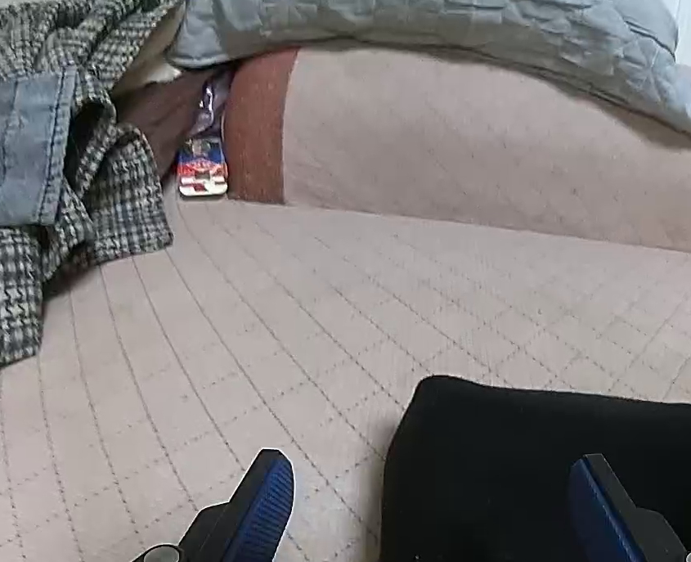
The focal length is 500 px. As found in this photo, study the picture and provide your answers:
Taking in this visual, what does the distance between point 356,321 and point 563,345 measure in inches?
5.98

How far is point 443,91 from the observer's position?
53.0 centimetres

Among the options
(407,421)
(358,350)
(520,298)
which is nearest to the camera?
(407,421)

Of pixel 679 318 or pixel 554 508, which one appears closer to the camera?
pixel 554 508

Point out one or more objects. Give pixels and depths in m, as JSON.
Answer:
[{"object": "pink quilted sofa seat", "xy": [286, 343], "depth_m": 0.344}, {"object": "black pants", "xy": [500, 543], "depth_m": 0.162}]

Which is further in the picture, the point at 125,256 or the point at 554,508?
the point at 125,256

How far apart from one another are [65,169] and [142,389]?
255 millimetres

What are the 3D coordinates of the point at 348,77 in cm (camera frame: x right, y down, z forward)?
(-0.3, -23.5, 55.0)

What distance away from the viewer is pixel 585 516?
3.53 inches

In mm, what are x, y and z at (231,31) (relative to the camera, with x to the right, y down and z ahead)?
(-147, -303, 552)

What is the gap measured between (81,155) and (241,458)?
1.129ft

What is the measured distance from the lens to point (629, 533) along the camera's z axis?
7.0cm

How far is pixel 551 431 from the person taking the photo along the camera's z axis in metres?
0.201

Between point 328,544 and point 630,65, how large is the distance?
525mm

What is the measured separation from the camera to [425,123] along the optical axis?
0.537 m

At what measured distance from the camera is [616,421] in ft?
0.651

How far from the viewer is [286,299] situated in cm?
39.1

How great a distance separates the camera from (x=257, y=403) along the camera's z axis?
0.294 metres
